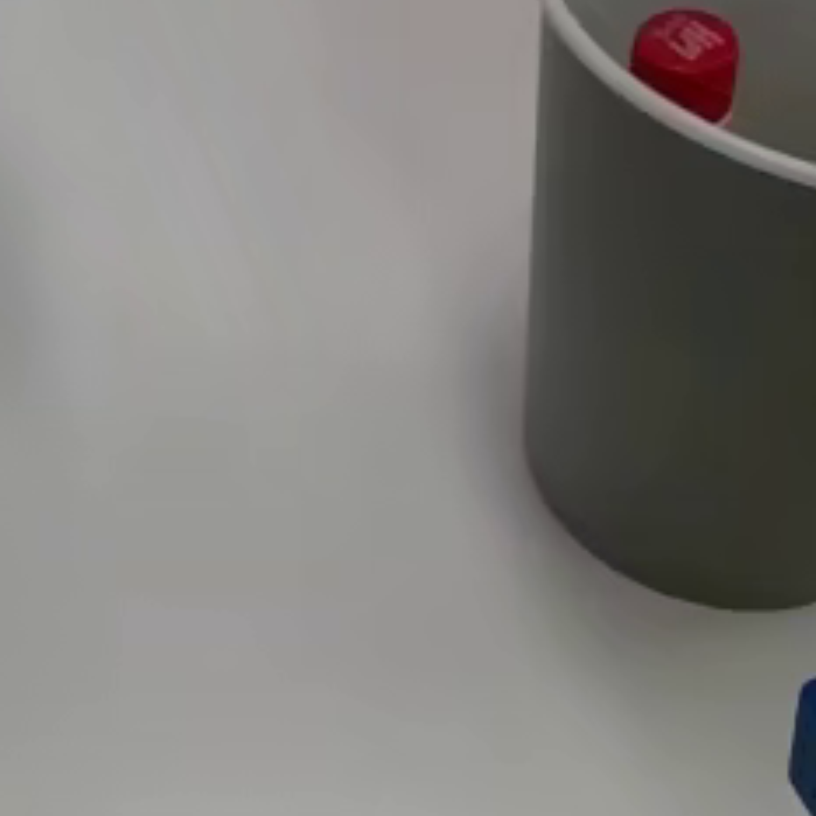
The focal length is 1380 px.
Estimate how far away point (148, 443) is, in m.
0.570
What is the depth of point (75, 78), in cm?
73.1
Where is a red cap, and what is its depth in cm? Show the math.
Position in the image: (695, 61)
Edges: (636, 49), (738, 74)
Size in the image = sqrt((738 - 636)^2 + (74 - 49)^2) = 105 px
Physical size: about 3.0 cm
Distance from the camera = focal length * physical size / size in the image = 1380 * 3.0 / 105 = 39.4 cm
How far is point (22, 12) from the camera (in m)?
0.770
